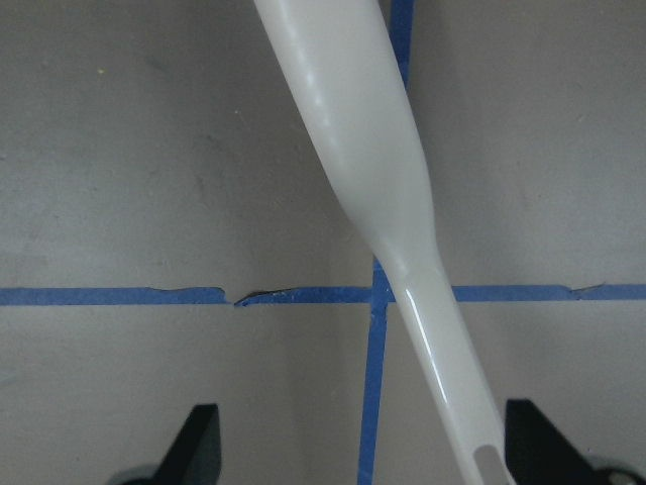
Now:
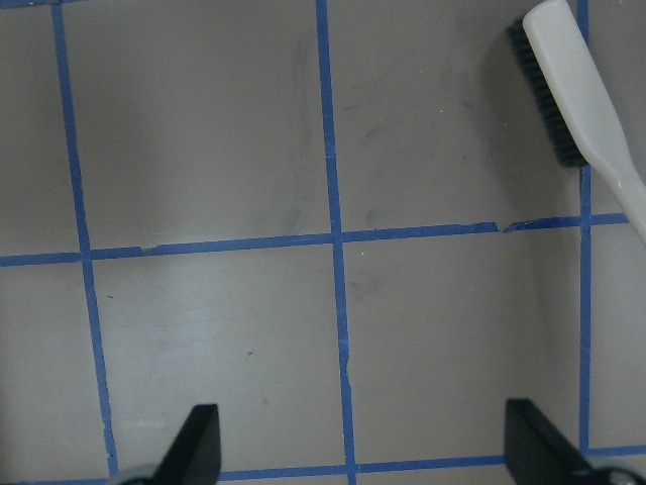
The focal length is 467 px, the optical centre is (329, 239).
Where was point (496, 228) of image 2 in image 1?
[221, 298]
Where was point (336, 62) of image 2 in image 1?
out of view
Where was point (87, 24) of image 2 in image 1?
out of view
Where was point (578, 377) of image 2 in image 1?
out of view
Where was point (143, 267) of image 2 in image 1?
out of view
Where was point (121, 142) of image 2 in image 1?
out of view
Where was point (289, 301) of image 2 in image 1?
out of view
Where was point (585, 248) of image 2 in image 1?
[377, 336]
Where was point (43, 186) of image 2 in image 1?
out of view
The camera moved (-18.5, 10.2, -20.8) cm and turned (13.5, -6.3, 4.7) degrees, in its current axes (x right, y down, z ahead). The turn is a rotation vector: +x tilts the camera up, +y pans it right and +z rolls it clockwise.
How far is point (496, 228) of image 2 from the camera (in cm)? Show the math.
In image 1: (221, 298)
Lens distortion: small
Corrected for the turn = (221, 298) rotated by (-13.5, 6.3, -4.7) degrees = (279, 420)
Disparity in x = 279 − 496 = -217 px
Pixels from centre = 279 − 329 = -50 px
Depth = (focal length × move right − pixels from centre × move ahead) / disparity = (467 × (-18.5) − (-50) × (-20.8)) / (-217) = (-8639.5 − 1040) / (-217) = -9679.5 / (-217) = 44.6 cm
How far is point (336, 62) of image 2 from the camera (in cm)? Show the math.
In image 1: out of view, so can't triangulate
Depth by eye ≈ 42.7 cm
